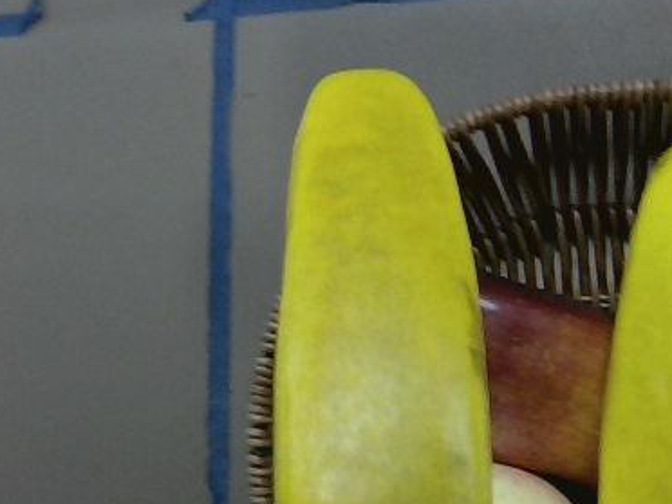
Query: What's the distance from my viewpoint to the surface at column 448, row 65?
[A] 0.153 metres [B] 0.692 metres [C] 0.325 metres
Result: C
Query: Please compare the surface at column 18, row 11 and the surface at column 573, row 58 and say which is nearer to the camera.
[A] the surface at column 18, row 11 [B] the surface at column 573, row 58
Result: B
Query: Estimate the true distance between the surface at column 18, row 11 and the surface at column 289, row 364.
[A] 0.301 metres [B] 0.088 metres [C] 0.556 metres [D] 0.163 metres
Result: A
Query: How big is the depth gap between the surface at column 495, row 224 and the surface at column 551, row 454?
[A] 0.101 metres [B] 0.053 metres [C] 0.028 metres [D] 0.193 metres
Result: B
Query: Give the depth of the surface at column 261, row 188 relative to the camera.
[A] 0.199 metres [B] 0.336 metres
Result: B
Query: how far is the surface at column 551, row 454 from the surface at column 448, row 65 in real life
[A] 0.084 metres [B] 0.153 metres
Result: B
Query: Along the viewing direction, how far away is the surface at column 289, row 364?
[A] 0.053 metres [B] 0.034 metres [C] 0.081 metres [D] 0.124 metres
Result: D
